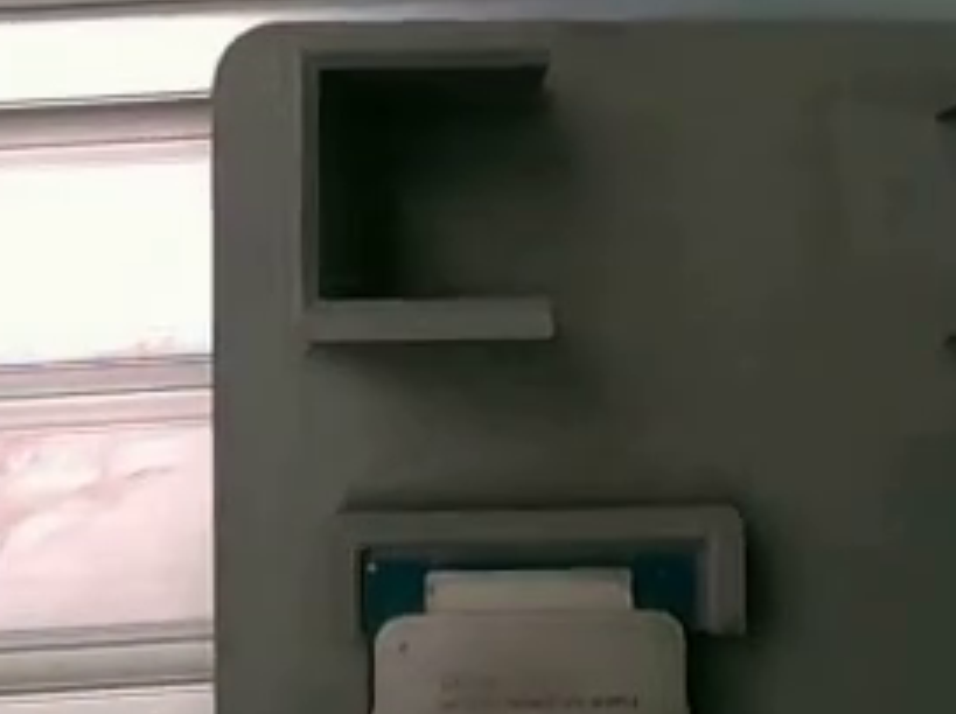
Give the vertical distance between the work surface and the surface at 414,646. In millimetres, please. Relative to the work surface, the height of the surface at 414,646 is 22 millimeters.
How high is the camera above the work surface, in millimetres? The camera is 212 millimeters above the work surface.
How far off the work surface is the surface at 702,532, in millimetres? Measured up from the work surface, the surface at 702,532 is at 18 millimeters.
